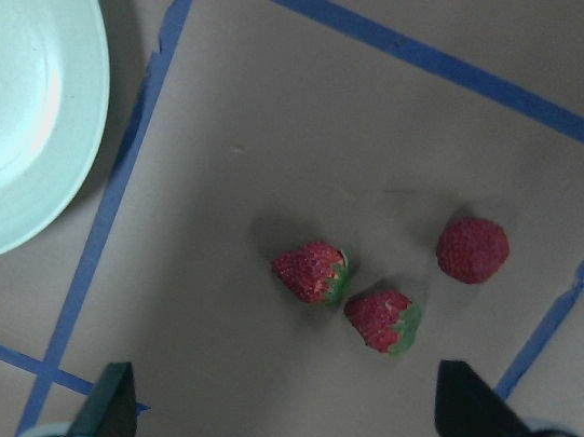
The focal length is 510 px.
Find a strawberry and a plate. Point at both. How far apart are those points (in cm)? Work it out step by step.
Strawberry: at (385, 317), depth ≈ 24.2 cm
Plate: at (2, 83), depth ≈ 24.1 cm
Gap across the image ≈ 21.5 cm
Depth gap = 24.2 − 24.1 = 0.1 cm
Straight-line distance = √(gap across the image² + depth gap²) = √(21.5² + 0.1²) = 21.5 cm
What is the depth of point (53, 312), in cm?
28.2
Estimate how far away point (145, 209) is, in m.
0.260
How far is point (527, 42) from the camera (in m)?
0.224
